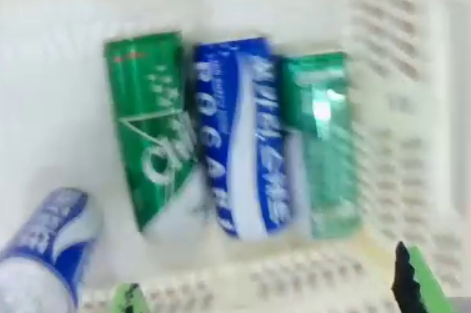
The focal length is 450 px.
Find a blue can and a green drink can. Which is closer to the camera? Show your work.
Blue can: at (236, 74), depth ≈ 26.9 cm
Green drink can: at (314, 82), depth ≈ 29.8 cm
Compare the depths: 26.9 < 29.8
Closer to the camera: blue can
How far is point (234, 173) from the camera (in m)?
0.285
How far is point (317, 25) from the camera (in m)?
0.320
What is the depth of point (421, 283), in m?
0.129
